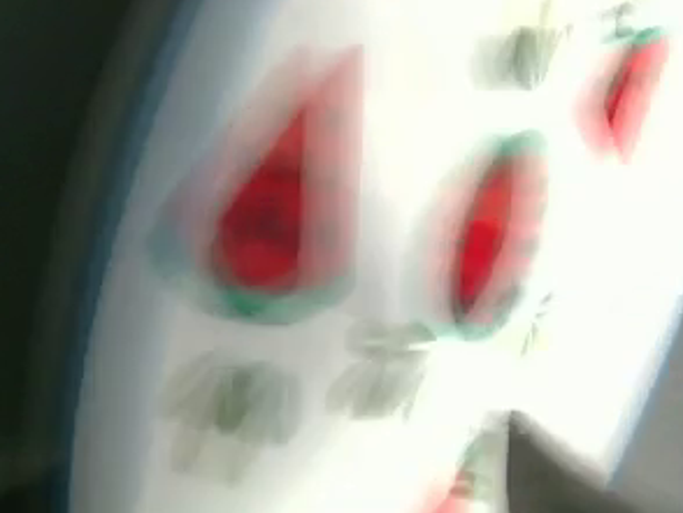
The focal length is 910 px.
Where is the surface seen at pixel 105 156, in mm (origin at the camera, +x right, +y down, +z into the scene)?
(-33, -14, 125)

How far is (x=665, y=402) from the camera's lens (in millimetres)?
320

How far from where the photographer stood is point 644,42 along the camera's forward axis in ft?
0.651

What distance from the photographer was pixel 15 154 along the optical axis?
11.5cm

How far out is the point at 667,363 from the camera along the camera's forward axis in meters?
0.307

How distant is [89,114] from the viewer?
121 mm

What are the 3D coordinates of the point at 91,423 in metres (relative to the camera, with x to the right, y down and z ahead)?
(-0.033, 0.022, 0.117)

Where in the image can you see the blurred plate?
(382,291)

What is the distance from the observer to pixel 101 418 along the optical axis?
0.387 feet

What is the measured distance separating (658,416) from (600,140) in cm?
15.4

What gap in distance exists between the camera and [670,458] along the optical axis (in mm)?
346

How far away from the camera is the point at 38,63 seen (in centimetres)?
11.3
